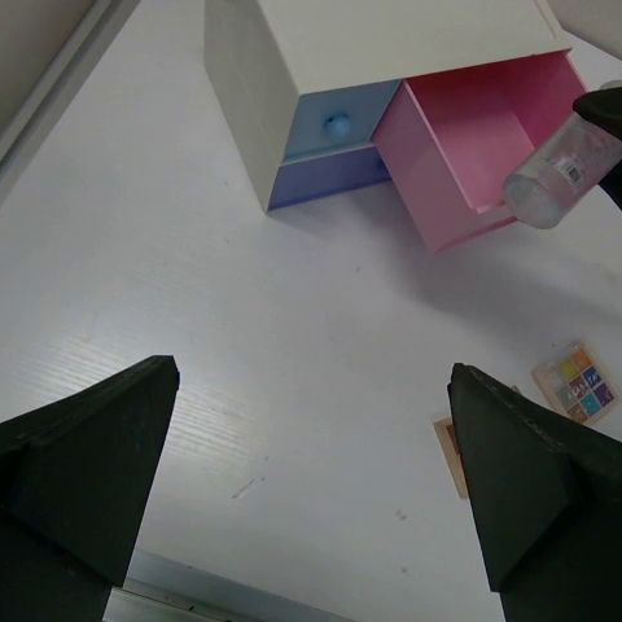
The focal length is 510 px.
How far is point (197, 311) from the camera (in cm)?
41.3
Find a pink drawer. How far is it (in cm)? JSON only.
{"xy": [455, 130], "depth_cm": 41.9}
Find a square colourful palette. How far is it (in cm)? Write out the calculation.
Pixel: (577, 388)
Opposite edges: (557, 356), (598, 418)
Span in the image = √((598 − 557)² + (418 − 356)²) = 74 px
Physical span ≈ 6.8 cm
Distance = focal length × physical span ÷ span in the image = 510 × 6.8 ÷ 74 = 46.9 cm
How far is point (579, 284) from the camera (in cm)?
51.9
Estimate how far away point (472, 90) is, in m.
0.437
